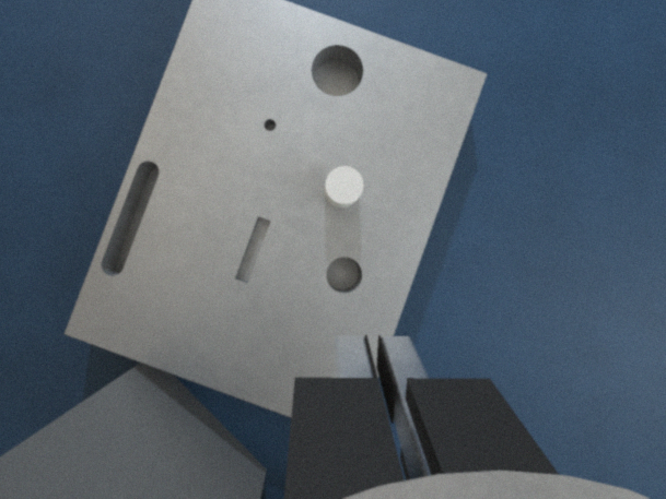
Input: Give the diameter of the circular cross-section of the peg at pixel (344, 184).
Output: 0.019m.
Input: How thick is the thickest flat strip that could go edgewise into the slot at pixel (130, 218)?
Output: 0.012m.
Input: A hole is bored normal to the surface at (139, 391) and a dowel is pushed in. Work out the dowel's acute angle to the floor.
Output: 0°.
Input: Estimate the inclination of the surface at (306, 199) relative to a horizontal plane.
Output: 0°.
